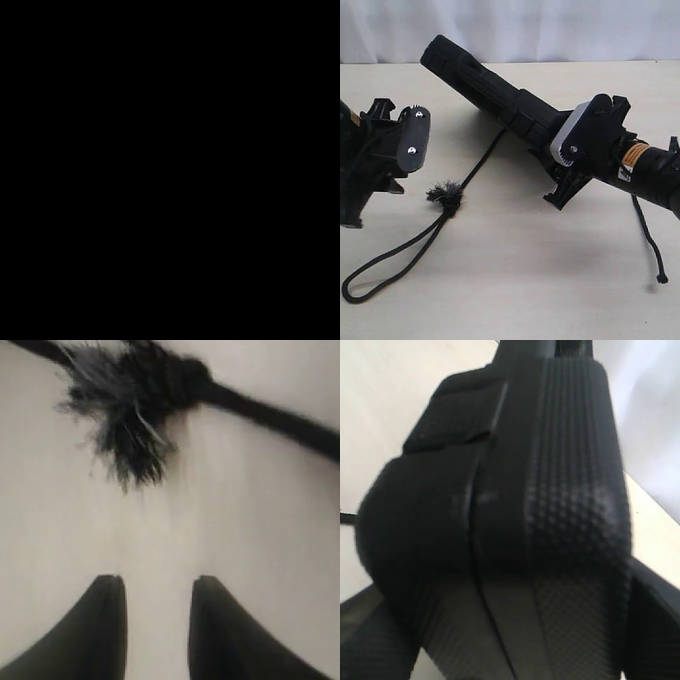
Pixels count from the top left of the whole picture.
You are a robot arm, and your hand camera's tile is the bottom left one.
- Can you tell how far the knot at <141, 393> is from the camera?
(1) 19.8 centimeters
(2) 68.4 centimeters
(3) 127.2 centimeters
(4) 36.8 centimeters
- (1) 19.8 centimeters
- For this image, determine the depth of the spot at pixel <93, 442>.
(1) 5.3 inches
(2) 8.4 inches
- (2) 8.4 inches
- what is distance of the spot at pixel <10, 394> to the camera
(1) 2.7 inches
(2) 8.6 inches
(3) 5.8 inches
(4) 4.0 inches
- (2) 8.6 inches
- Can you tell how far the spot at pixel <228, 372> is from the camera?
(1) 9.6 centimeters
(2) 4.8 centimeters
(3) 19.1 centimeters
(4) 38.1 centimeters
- (3) 19.1 centimeters
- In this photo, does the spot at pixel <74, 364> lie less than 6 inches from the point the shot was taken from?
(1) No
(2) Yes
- (1) No
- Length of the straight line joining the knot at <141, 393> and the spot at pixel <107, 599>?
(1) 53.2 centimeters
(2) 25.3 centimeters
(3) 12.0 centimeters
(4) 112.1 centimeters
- (3) 12.0 centimeters
